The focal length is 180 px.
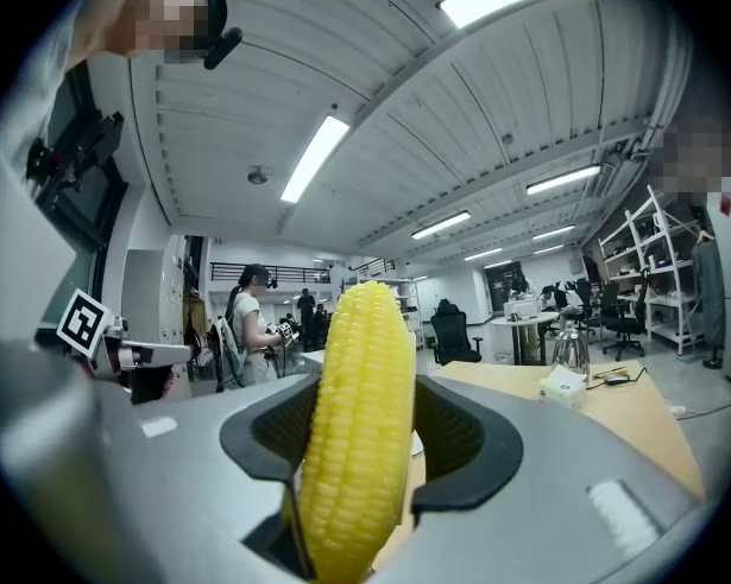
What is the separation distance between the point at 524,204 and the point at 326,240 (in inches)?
165.39

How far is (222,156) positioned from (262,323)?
5.986ft

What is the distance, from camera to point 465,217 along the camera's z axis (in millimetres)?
2526

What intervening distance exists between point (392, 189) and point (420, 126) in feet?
3.402

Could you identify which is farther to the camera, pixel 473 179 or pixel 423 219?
pixel 423 219

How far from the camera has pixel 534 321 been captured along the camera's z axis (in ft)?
5.353

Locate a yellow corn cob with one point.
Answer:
[360,431]

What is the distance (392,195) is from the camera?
248.6cm

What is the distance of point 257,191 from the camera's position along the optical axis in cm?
199.5

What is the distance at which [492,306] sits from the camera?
4569 millimetres

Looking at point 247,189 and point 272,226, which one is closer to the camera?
point 247,189

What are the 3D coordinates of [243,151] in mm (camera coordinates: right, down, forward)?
(-1267, -1429, 1332)

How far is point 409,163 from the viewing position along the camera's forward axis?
184.4cm

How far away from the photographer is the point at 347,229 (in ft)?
11.390

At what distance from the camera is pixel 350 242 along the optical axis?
3.983 metres

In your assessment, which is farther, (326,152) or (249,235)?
(249,235)

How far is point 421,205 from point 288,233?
247.5cm

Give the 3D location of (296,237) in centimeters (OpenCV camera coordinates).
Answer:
(-134.3, -104.6, 328.2)
